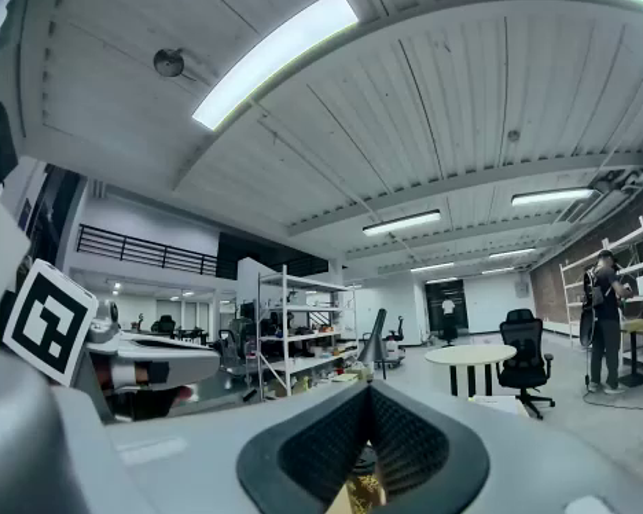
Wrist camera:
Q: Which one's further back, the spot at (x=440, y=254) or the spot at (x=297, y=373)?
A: spot at (x=440, y=254)
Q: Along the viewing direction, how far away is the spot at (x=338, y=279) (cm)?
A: 449
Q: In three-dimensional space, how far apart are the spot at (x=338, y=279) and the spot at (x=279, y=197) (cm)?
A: 231
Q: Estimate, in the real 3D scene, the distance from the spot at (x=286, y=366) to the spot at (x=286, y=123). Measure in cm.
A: 256
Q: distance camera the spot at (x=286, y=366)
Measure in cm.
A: 237
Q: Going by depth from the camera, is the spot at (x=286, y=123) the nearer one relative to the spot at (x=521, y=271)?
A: Yes
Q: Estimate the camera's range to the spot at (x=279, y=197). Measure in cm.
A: 280
